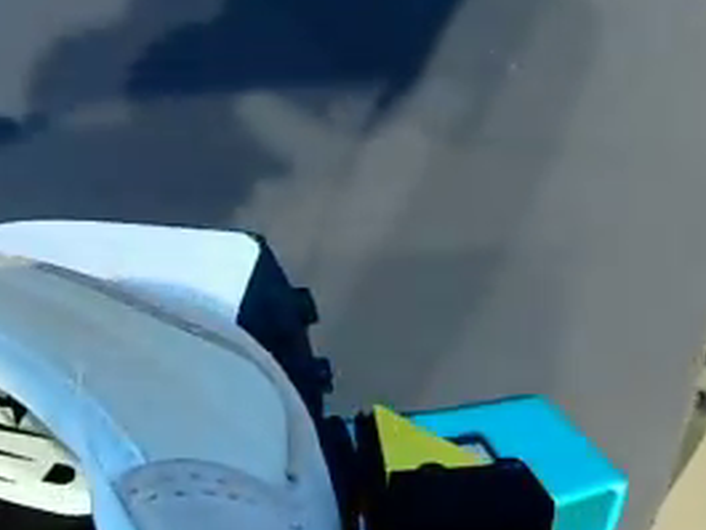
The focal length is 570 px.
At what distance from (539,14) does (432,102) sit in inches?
4.68

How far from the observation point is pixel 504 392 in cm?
48.7

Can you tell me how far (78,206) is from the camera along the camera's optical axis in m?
0.36

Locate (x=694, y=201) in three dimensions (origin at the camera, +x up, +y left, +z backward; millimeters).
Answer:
(53, -339, -483)

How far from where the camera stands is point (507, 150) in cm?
42.3

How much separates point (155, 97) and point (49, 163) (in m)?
0.09

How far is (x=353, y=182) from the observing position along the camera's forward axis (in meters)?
0.40

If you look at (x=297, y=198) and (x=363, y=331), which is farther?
(x=363, y=331)

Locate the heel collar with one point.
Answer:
(201, 475)

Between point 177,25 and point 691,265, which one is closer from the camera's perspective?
point 177,25

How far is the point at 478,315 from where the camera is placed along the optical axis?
18.00 inches

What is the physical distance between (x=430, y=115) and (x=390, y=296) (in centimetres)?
14.1

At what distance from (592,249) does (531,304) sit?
0.07 m

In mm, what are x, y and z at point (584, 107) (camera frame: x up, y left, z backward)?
(126, -195, -429)

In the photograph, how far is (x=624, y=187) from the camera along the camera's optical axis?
45.9 cm

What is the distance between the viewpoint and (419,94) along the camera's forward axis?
0.40m

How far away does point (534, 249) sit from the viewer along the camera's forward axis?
45.2 centimetres

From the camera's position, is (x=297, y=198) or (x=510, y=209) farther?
(x=510, y=209)
